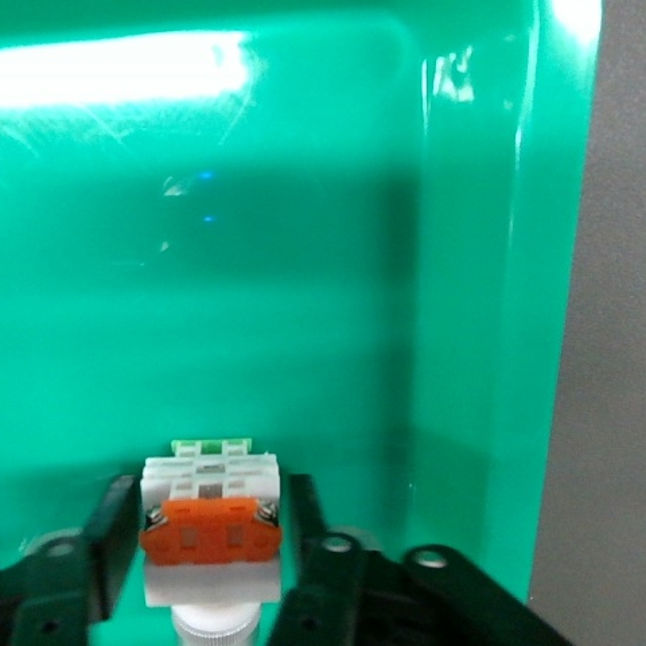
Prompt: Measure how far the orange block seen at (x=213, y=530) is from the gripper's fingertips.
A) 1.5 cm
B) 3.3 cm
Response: B) 3.3 cm

